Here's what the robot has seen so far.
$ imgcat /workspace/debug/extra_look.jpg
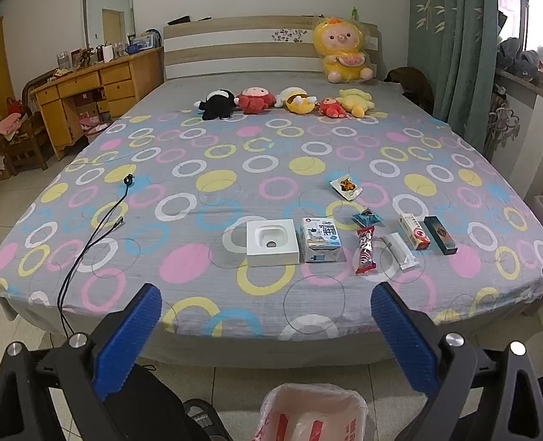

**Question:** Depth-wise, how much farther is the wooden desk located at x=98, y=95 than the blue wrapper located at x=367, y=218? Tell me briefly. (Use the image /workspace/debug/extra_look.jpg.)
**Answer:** Roughly 111.3 centimetres.

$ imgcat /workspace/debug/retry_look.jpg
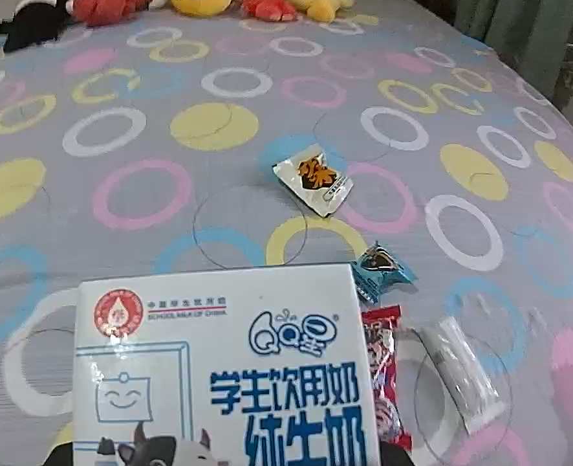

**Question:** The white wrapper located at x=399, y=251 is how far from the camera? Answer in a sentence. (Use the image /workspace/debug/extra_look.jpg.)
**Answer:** Its depth is about 48.2 centimetres.

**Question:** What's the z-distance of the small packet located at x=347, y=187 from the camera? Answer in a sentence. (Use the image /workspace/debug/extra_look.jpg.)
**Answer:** The small packet located at x=347, y=187 sits about 66.1 centimetres away.

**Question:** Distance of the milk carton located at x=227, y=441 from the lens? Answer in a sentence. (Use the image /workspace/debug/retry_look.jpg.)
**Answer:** It's about 6.7 centimetres away.

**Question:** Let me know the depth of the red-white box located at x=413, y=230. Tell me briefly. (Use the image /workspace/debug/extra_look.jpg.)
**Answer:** 51.4 centimetres.

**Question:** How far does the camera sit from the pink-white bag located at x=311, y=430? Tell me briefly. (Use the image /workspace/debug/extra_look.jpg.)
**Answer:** About 56.6 centimetres.

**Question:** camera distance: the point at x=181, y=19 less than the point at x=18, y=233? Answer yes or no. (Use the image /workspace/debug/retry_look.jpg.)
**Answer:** No

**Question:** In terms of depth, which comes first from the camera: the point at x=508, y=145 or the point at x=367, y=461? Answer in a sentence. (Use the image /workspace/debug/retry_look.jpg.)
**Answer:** The point at x=367, y=461 is closer to the camera.

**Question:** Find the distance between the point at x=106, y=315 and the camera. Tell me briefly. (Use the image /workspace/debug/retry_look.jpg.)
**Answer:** Roughly 7.6 centimetres.

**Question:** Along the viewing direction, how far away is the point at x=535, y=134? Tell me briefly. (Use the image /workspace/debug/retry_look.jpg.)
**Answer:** About 65.7 centimetres from the camera.

